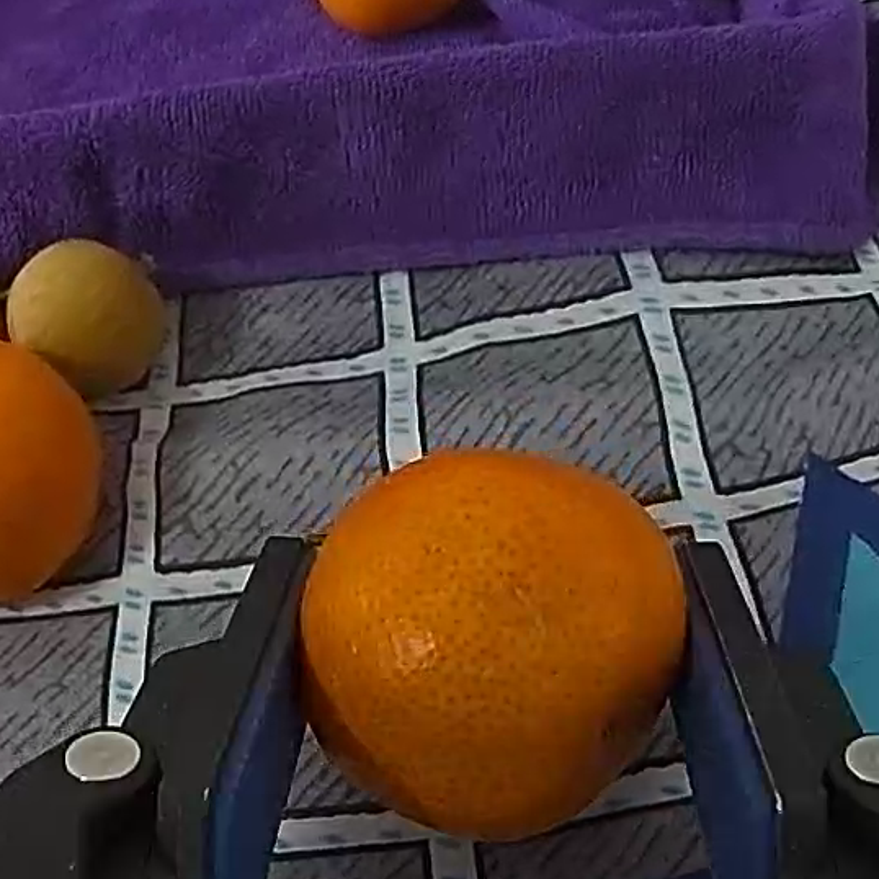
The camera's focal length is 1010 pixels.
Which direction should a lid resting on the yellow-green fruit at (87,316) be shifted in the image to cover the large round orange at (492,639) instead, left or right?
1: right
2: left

1

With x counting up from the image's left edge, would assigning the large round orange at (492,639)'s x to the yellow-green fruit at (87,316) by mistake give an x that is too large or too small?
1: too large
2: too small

1

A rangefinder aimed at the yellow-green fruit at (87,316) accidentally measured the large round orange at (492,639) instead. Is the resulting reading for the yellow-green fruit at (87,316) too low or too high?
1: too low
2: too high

1

